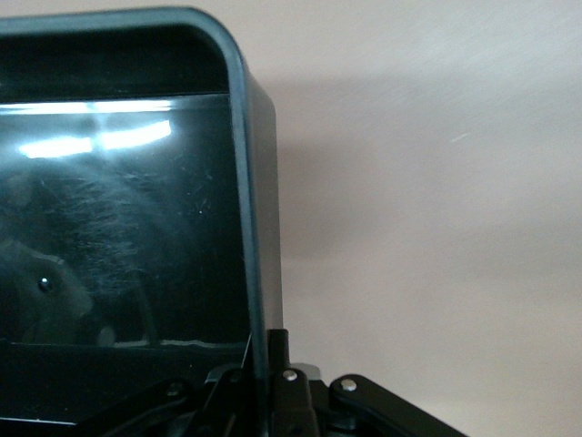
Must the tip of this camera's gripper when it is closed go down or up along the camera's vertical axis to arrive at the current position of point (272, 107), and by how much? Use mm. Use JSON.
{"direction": "up", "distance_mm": 106}

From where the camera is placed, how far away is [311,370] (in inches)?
10.74

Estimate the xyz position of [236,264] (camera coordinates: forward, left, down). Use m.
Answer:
(0.220, 0.035, 0.028)

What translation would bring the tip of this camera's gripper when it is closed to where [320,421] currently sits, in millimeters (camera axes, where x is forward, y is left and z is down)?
(-59, -19, 1)

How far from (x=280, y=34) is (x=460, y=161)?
0.141 meters

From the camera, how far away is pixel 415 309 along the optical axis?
0.261 metres

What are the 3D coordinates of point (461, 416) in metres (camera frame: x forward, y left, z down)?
(0.282, -0.136, 0.159)

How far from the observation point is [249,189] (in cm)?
9.3

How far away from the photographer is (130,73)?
13.2cm

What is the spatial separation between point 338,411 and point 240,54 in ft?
0.337

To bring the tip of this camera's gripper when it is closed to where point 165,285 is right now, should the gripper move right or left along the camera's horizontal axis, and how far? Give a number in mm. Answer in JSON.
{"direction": "left", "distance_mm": 73}

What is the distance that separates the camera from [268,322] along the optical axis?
119mm

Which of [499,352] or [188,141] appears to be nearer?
[188,141]

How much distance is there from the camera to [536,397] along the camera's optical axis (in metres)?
0.268

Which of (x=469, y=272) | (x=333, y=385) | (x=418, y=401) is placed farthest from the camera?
(x=418, y=401)

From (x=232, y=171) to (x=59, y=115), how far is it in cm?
10.2

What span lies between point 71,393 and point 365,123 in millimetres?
253

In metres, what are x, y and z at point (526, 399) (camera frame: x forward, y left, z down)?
(0.270, -0.180, 0.139)

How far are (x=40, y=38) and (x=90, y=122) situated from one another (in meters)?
0.122

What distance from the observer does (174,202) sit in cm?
21.4

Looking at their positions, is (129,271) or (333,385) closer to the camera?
(333,385)

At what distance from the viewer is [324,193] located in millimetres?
245

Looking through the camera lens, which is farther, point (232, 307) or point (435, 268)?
point (435, 268)

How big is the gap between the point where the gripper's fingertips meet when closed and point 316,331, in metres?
0.118

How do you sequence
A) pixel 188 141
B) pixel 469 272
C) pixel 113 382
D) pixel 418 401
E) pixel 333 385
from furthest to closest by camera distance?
pixel 418 401 → pixel 469 272 → pixel 113 382 → pixel 188 141 → pixel 333 385

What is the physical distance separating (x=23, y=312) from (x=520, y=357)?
357 mm

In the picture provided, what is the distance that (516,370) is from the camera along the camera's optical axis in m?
0.264
